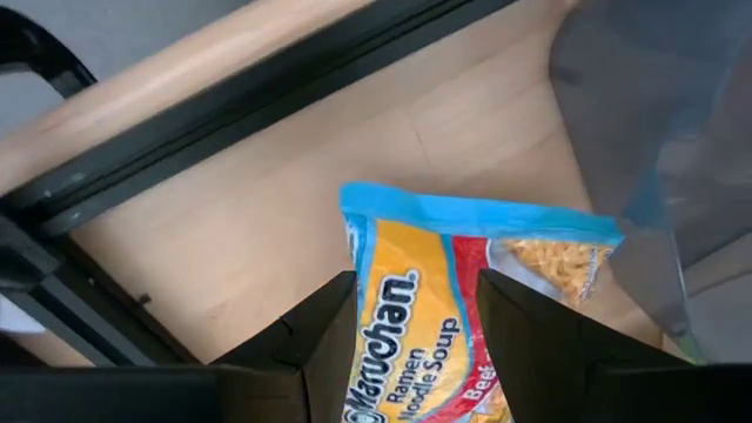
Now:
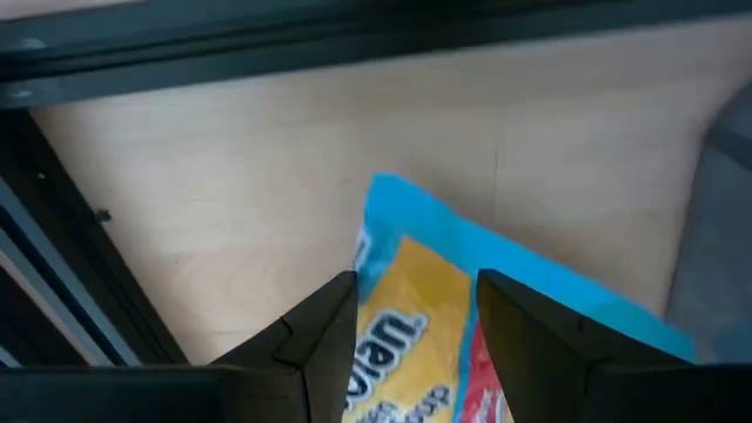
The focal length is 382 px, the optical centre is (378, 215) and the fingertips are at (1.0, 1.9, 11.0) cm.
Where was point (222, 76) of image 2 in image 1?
[206, 156]
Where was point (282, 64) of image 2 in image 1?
[248, 130]
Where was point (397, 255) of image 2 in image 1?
[378, 233]
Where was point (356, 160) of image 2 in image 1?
[325, 179]
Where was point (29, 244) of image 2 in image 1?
[94, 334]
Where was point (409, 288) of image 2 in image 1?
[397, 254]
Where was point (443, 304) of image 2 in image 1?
[426, 258]
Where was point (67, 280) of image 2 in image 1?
[132, 356]
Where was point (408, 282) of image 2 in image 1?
[394, 250]
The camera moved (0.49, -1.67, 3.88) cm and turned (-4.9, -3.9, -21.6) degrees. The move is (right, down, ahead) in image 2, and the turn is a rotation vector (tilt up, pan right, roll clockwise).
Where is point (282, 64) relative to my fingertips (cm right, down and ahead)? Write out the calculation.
In image 1: (248, 130)
Lens distortion: small
With the camera's turn undone = (248, 130) rotated by (4.9, 3.9, 21.6) degrees = (319, 60)
Parallax in x = 319 − 282 = 37 px
Pixels from centre = 319 − 378 = -59 px
Depth = (focal length × move right − pixels from centre × move ahead) ÷ parallax = (382 × 0.49 − (-59) × 3.88) ÷ 37 = (187.18 − (-228.92)) ÷ 37 = 416.1 ÷ 37 = 11.2 cm
Right of the camera = (x − centre x) × depth ÷ focal length = (282 − 378) × 11.2 ÷ 382 = -2.8 cm
Down from the camera = (y − centre y) × depth ÷ focal length = (64 − 215) × 11.2 ÷ 382 = -4.4 cm
Offset = (right, down, depth) − fingertips = (-2.8, -4.4, 11.2) − (1.0, 1.9, 11.0) = (-3.8, -6.3, 0.2) cm
If I closed now, would that point be between the fingertips? no
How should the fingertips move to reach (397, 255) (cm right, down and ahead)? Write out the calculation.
In image 1: (378, 233)
Lens distortion: small
With the camera's turn undone = (378, 233) rotated by (4.9, 3.9, 21.6) degrees = (403, 205)
Parallax in y = 205 − 255 = -50 px
Pixels from centre = 205 − 215 = -10 px
Depth = (focal length × move down − pixels from centre × move ahead) ÷ parallax = (382 × (-1.67) − (-10) × 3.88) ÷ (-50) = (-637.94 − (-38.8)) ÷ (-50) = -599.14 ÷ (-50) = 12.0 cm
Right of the camera = (x − centre x) × depth ÷ focal length = (397 − 378) × 12.0 ÷ 382 = 0.6 cm
Down from the camera = (y − centre y) × depth ÷ focal length = (255 − 215) × 12.0 ÷ 382 = 1.3 cm
Offset = (right, down, depth) − fingertips = (0.6, 1.3, 12.0) − (1.0, 1.9, 11.0) = (-0.4, -0.6, 1.0) cm
If I closed now, would that point be between the fingertips? maybe
